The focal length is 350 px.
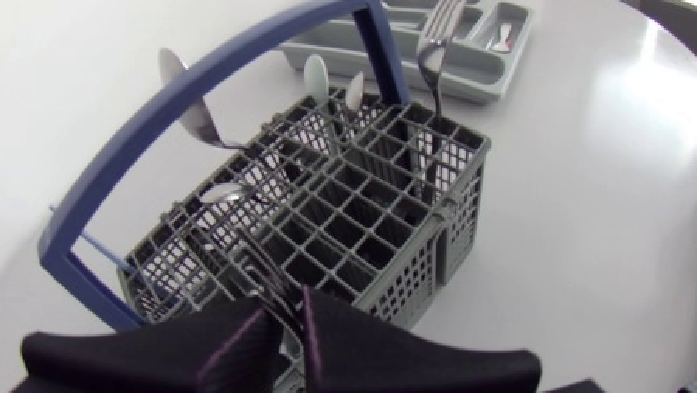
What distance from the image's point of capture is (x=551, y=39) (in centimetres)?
46.7

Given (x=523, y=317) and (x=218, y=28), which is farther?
(x=218, y=28)

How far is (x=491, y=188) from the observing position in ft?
1.056

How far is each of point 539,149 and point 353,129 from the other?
0.749 ft

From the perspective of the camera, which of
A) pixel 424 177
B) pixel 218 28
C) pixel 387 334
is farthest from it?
pixel 218 28

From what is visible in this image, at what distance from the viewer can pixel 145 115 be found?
116mm

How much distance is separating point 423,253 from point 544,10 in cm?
62.0

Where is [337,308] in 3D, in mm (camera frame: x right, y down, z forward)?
(-2, 26, 80)

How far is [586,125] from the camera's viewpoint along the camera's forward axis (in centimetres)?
34.3

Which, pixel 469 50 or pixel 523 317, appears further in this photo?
pixel 469 50

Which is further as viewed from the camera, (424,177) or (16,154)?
(16,154)

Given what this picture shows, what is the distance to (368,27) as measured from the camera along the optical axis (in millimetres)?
184

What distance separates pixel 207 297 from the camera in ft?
0.539

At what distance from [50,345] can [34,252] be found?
0.650m

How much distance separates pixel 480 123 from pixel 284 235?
289mm

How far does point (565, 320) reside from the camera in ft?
0.745

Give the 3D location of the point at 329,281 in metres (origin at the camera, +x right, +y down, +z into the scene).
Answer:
(-0.009, 0.042, 0.171)

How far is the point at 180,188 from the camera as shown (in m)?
0.428

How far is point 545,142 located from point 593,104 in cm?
11.5

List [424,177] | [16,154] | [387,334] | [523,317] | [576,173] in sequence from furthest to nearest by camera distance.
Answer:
[16,154] > [576,173] > [523,317] > [424,177] > [387,334]

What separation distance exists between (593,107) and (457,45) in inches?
7.80

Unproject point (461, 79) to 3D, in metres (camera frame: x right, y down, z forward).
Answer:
(0.132, -0.132, 0.375)

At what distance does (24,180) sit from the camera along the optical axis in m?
0.435
